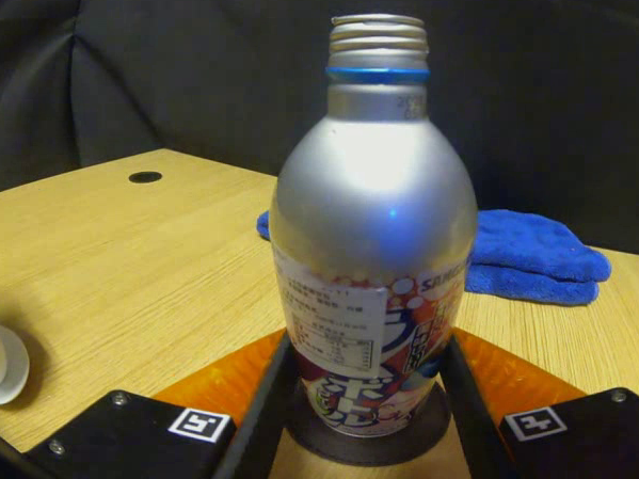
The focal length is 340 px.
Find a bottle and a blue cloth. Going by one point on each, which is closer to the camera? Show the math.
Bottle: at (374, 200), depth ≈ 7.4 cm
Blue cloth: at (536, 264), depth ≈ 25.6 cm
Compare the depths: 7.4 < 25.6
Closer to the camera: bottle
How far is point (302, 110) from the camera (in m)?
0.422
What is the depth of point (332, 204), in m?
0.075
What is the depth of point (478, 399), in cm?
8.5
